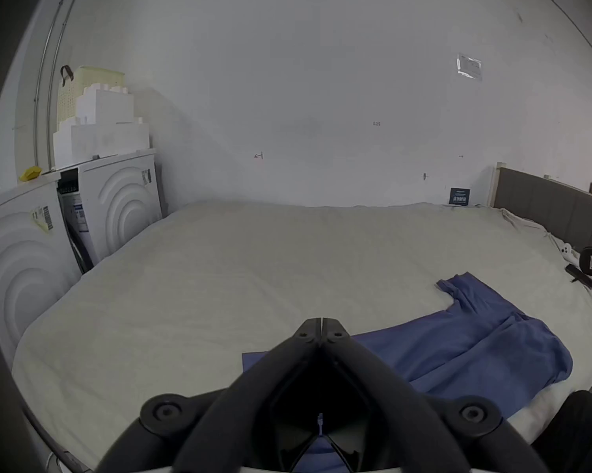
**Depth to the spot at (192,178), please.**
121.4 centimetres

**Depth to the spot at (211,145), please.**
113.9 centimetres

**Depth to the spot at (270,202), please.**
125.9 centimetres

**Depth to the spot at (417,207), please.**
111.5 centimetres

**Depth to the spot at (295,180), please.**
120.8 centimetres

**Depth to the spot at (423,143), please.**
109.2 centimetres

